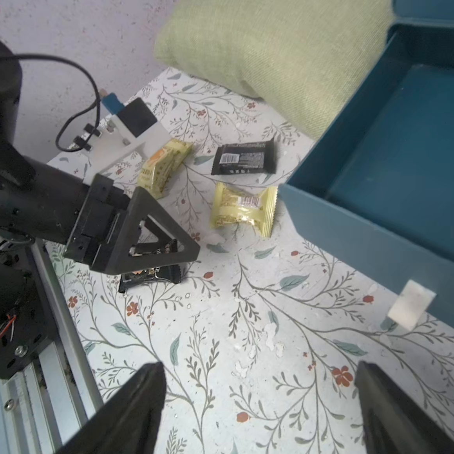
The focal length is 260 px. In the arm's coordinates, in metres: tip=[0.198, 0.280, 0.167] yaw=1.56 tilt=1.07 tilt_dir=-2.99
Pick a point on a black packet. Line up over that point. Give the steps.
Black packet: pixel (250, 157)
Where the gripper would land: (311, 400)
Offset right in the picture ≈ -0.053 m
Offset up in the picture ≈ 0.260 m
Picture right, in the arm's axes = (cos(yaw), sin(yaw)) = (cos(1.56), sin(1.56)) = (0.011, 1.000)
Picture up, in the arm's axes = (-sin(yaw), cos(yaw)) = (-1.000, 0.011)
Move = offset right × picture right + offset up × picture up = -0.053 × (0.011, 1.000) + 0.260 × (-1.000, 0.011) = (-0.261, -0.050) m
New position = tip + move = (0.198, 0.280) + (-0.261, -0.050) = (-0.063, 0.230) m
Length of the move = √((-0.261)² + (-0.050)²) = 0.266 m
Lined up already (within 0.02 m)? 0.266 ≥ 0.02, so no
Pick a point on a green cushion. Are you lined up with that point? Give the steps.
Green cushion: pixel (295, 53)
Where the gripper would land: (311, 400)
Offset right in the picture ≈ 0.025 m, ignoring height (the point only appears left of the landing spot because of the viewpoint)
Offset up in the picture ≈ 0.290 m
Picture right, in the arm's axes = (cos(yaw), sin(yaw)) = (cos(1.56), sin(1.56)) = (0.011, 1.000)
Picture up, in the arm's axes = (-sin(yaw), cos(yaw)) = (-1.000, 0.011)
Move = offset right × picture right + offset up × picture up = 0.025 × (0.011, 1.000) + 0.290 × (-1.000, 0.011) = (-0.290, 0.028) m
New position = tip + move = (0.198, 0.280) + (-0.290, 0.028) = (-0.092, 0.308) m
Length of the move = √((-0.290)² + 0.028²) = 0.291 m
Lined up (within 0.02 m)? 0.291 ≥ 0.02, so no
